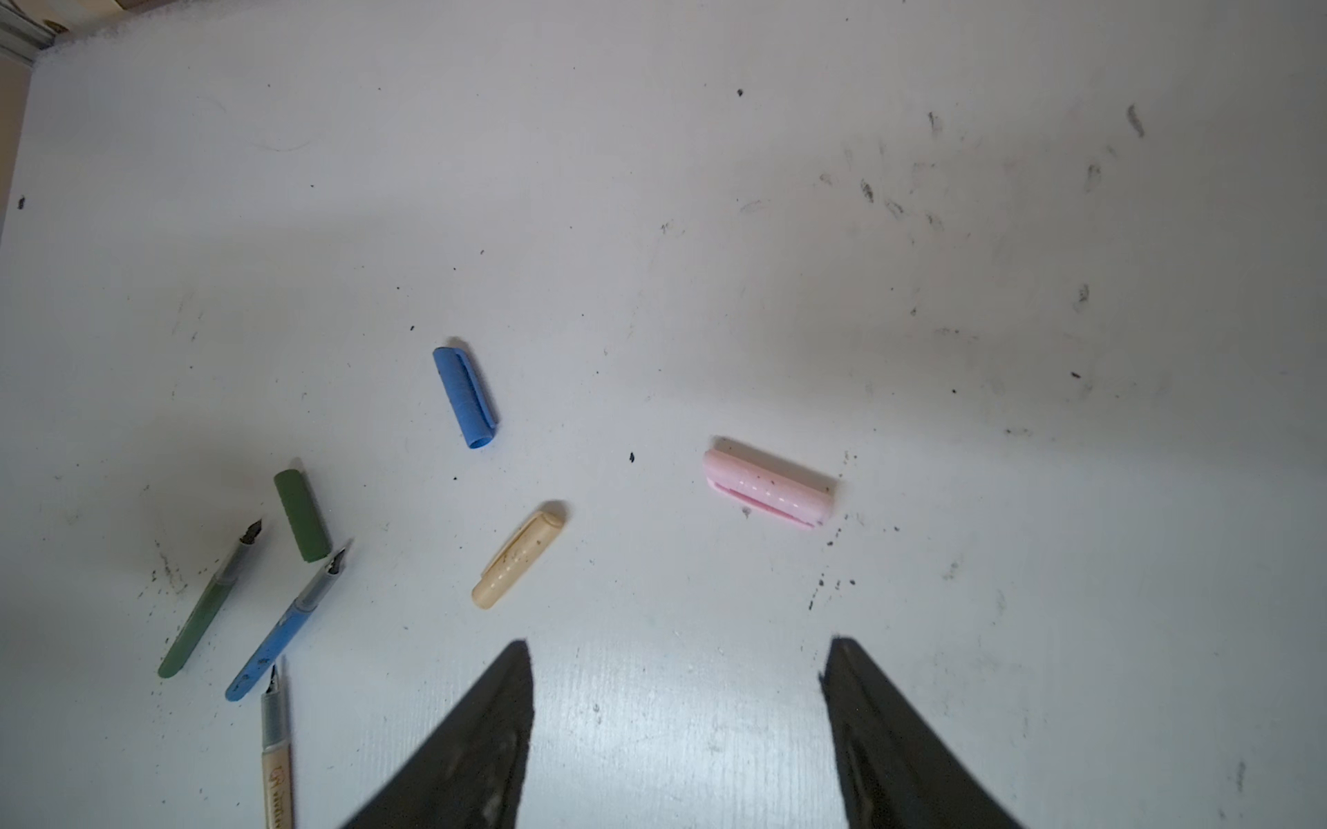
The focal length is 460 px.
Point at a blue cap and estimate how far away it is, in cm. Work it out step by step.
Position in the image: (463, 387)
Edge pixels: (447, 347), (486, 444)
Size in the image = √((486 − 447)² + (444 − 347)²) = 105 px
Real size ≈ 5.8 cm
Distance = focal length × real size ÷ size in the image = 460 × 5.8 ÷ 105 = 25.4 cm
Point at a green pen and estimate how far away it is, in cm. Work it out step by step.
Position in the image: (223, 579)
Edge pixels: (163, 677), (260, 521)
Size in the image = √((260 − 163)² + (677 − 521)²) = 184 px
Real size ≈ 12.1 cm
Distance = focal length × real size ÷ size in the image = 460 × 12.1 ÷ 184 = 30.2 cm
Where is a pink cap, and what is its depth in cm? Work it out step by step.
Position in the image: (739, 479)
Edge pixels: (703, 466), (828, 515)
Size in the image = √((828 − 703)² + (515 − 466)²) = 134 px
Real size ≈ 5.6 cm
Distance = focal length × real size ÷ size in the image = 460 × 5.6 ÷ 134 = 19.2 cm
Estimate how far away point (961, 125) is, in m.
0.200
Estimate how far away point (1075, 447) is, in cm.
17.6
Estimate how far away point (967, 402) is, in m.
0.188
